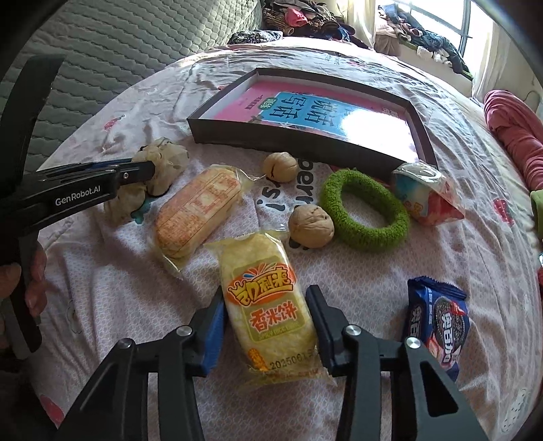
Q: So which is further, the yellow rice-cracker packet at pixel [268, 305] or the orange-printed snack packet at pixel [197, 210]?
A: The orange-printed snack packet
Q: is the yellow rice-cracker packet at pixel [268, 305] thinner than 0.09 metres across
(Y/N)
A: Y
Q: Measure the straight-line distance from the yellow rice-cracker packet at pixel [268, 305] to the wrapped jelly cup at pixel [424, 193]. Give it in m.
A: About 0.152 metres
